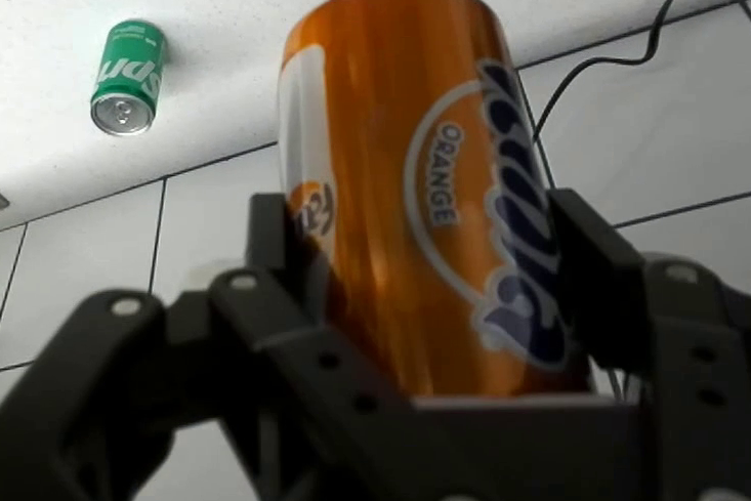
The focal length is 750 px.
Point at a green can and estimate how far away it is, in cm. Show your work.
Pixel: (126, 94)
Edge pixels: (98, 72), (160, 83)
Span in pixels = √((160 - 98)² + (83 - 72)²) = 63 px
Real span ≈ 5.3 cm
Depth = focal length · real span / span in pixels = 750 · 5.3 / 63 = 63.1 cm
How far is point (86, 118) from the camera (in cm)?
78.2
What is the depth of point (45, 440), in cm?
9.0
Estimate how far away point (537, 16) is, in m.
0.678
